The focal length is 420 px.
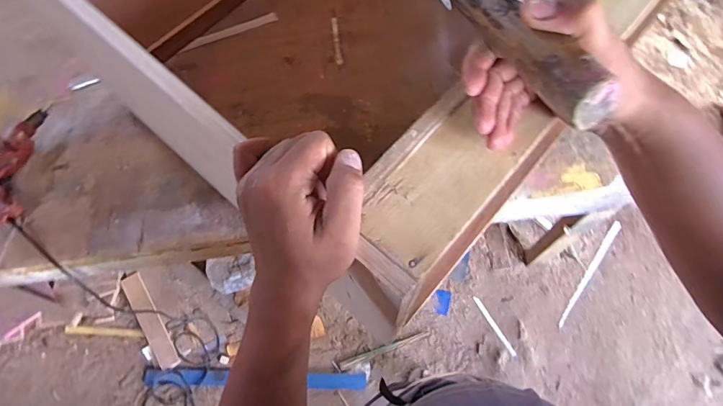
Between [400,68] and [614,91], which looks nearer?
[614,91]

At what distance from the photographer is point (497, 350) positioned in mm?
1392

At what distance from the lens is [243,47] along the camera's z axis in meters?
1.028

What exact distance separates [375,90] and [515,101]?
2.156ft

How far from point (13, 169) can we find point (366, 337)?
1.089 m

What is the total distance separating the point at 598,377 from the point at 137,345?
5.057 feet

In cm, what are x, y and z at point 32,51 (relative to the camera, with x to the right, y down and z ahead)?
(-84.7, -39.0, 107.0)

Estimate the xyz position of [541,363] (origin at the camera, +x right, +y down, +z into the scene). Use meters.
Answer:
(0.590, 0.526, 1.365)

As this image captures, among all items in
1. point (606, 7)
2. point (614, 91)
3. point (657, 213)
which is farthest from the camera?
point (606, 7)

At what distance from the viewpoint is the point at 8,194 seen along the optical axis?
851mm

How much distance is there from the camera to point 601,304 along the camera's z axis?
1.399m

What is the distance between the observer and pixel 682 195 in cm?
31.4

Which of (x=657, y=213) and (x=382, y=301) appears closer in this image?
(x=657, y=213)

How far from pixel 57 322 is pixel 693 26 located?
2.802 meters

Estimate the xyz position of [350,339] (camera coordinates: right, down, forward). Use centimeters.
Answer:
(-3.9, 47.5, 144.7)

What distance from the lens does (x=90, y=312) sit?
4.658 ft

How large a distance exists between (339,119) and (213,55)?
366 mm

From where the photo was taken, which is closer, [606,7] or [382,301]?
[606,7]

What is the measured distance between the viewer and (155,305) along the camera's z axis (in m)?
1.481

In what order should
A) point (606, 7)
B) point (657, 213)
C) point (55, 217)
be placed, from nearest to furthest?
point (657, 213) → point (606, 7) → point (55, 217)

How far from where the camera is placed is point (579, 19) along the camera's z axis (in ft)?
0.785

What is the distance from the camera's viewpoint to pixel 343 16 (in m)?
1.062

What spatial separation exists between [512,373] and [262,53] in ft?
4.021
